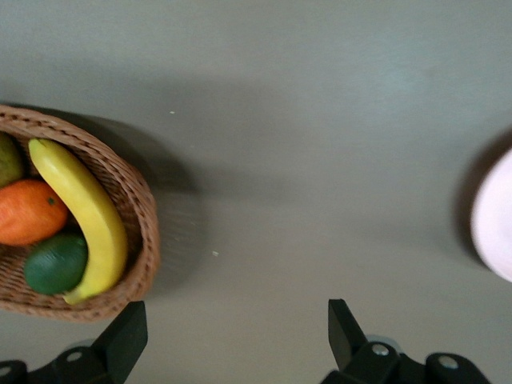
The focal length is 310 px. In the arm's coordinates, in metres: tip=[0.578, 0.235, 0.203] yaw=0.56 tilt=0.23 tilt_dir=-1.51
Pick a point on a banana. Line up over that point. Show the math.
Banana: pixel (94, 212)
Going straight down, the gripper lands at: (266, 188)
Gap right in the picture: about -0.178 m
Gap up in the picture: about -0.011 m
Picture right, in the arm's axes = (cos(yaw), sin(yaw)) = (cos(0.56), sin(0.56)) = (0.847, 0.531)
Picture up, in the arm's axes = (-sin(yaw), cos(yaw)) = (-0.531, 0.847)
Move = gap right * picture right + gap up * picture up = -0.178 * (0.847, 0.531) + (-0.011) * (-0.531, 0.847) = (-0.145, -0.104) m
Target = tip + move = (0.578, 0.235) + (-0.145, -0.104) = (0.433, 0.131) m
Distance to move = sqrt((-0.145)^2 + (-0.104)^2) = 0.178 m
Lined up before the move (within 0.02 m)? 0.178 >= 0.02, so no
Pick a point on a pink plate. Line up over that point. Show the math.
Pink plate: pixel (491, 215)
Going straight down, the gripper lands at: (266, 188)
Gap right in the picture: about 0.244 m
Gap up in the picture: about -0.022 m
Picture right, in the arm's axes = (cos(yaw), sin(yaw)) = (cos(0.56), sin(0.56)) = (0.847, 0.531)
Picture up, in the arm's axes = (-sin(yaw), cos(yaw)) = (-0.531, 0.847)
Move = gap right * picture right + gap up * picture up = 0.244 * (0.847, 0.531) + (-0.022) * (-0.531, 0.847) = (0.218, 0.111) m
Target = tip + move = (0.578, 0.235) + (0.218, 0.111) = (0.796, 0.346) m
Distance to move = sqrt(0.218^2 + 0.111^2) = 0.245 m
Lined up before the move (within 0.02 m)? 0.245 >= 0.02, so no
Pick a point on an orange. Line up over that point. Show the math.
Orange: pixel (33, 211)
Going straight down, the gripper lands at: (266, 188)
Gap right in the picture: about -0.244 m
Gap up in the picture: about -0.010 m
Picture right, in the arm's axes = (cos(yaw), sin(yaw)) = (cos(0.56), sin(0.56)) = (0.847, 0.531)
Picture up, in the arm's axes = (-sin(yaw), cos(yaw)) = (-0.531, 0.847)
Move = gap right * picture right + gap up * picture up = -0.244 * (0.847, 0.531) + (-0.010) * (-0.531, 0.847) = (-0.201, -0.138) m
Target = tip + move = (0.578, 0.235) + (-0.201, -0.138) = (0.377, 0.097) m
Distance to move = sqrt((-0.201)^2 + (-0.138)^2) = 0.244 m
Lined up before the move (within 0.02 m)? 0.244 >= 0.02, so no
